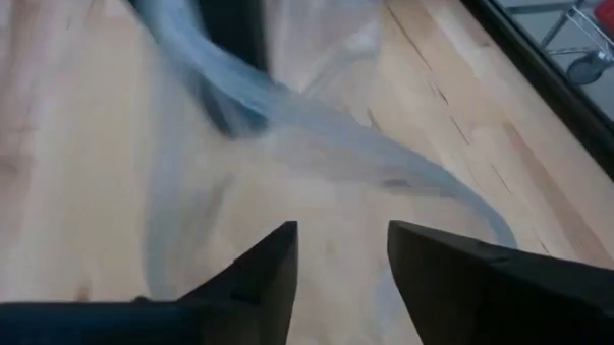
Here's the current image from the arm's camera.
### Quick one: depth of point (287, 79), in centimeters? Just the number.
30.9

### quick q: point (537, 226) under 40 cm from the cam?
Yes.

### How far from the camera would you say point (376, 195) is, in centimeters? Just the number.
24.9

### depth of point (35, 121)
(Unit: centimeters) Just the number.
26.4

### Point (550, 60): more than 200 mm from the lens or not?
Yes.

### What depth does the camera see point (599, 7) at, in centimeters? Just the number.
101.0

